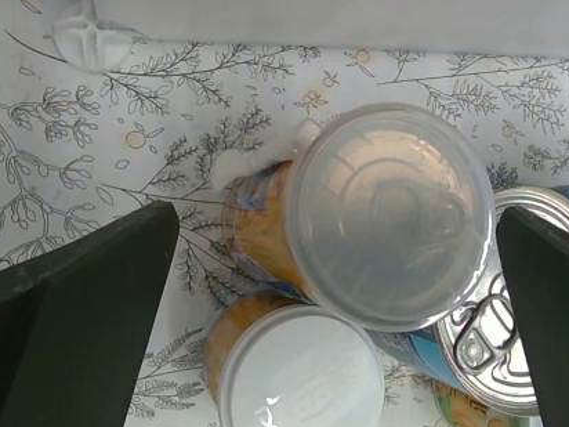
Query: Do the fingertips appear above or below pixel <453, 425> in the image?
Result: The fingertips appear above pixel <453, 425> in the image.
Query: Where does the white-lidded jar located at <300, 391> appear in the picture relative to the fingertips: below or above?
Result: In the picture, the white-lidded jar located at <300, 391> is below the fingertips.
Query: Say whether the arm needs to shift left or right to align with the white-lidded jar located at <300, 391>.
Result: Pretty sure it's left.
